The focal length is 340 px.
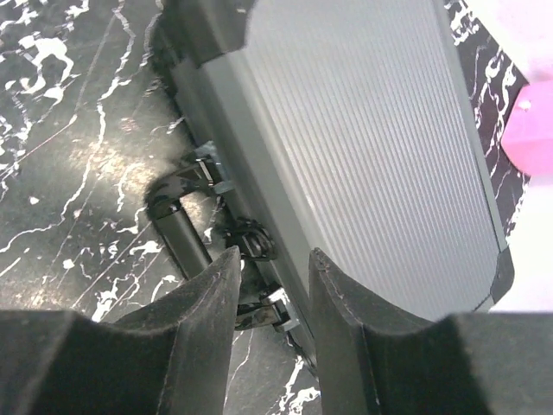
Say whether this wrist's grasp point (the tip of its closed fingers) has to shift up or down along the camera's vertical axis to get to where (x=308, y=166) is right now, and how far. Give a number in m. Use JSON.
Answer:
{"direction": "up", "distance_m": 0.047}

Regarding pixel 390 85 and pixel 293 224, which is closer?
pixel 293 224

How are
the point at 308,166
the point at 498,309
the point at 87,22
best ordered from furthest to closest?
the point at 498,309
the point at 87,22
the point at 308,166

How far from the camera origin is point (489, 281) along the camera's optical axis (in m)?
0.30

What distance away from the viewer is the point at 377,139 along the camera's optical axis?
23.2 cm

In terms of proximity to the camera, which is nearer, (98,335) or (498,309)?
(98,335)

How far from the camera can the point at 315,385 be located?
34.4 cm

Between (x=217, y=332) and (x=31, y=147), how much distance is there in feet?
0.69

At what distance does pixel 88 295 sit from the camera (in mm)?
245

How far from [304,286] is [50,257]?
0.18 m

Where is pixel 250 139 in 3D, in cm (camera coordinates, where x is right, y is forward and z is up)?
(-1.5, 19.4, 4.1)

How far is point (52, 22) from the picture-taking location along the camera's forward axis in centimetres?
22.5

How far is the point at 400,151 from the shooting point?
0.799 feet

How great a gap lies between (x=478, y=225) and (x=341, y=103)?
0.17 meters

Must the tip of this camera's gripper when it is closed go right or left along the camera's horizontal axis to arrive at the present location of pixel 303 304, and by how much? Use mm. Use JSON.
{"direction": "right", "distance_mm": 21}

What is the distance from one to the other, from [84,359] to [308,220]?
0.18 meters

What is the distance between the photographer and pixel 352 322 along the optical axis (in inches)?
2.77

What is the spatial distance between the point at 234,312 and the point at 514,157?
0.51 metres

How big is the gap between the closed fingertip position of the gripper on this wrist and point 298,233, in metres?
0.06

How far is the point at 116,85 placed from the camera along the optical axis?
24.5 centimetres

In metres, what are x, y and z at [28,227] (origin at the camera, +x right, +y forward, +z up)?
(-0.168, 0.226, -0.011)

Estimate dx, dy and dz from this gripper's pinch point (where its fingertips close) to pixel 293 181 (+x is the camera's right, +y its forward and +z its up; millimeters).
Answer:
(11, 55, 37)

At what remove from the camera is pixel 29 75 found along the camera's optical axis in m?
0.22

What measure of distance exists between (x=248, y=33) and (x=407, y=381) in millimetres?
187

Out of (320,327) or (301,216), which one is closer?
(320,327)

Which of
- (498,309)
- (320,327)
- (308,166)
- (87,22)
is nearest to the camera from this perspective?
(320,327)

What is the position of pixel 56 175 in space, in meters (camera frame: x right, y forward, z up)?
(-0.152, 0.232, 0.025)
